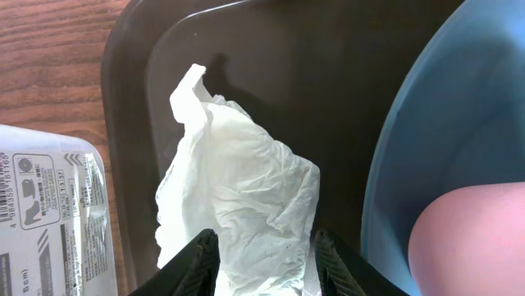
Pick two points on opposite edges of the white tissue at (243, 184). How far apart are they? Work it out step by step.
True span: about 6.5 cm
Endpoints: (166, 174), (318, 195)
Apparent span = sqrt((318 - 166)^2 + (195 - 174)^2) = 153 px
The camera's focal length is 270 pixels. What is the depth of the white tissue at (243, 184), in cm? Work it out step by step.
Distance = focal length * true span / apparent span = 270 * 6.5 / 153 = 11.5 cm
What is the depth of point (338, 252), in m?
0.075
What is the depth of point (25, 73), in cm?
15.0
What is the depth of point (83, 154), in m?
0.120
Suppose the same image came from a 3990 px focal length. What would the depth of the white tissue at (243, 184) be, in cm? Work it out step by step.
Distance = focal length * true span / apparent span = 3990 * 6.5 / 153 = 169.5 cm
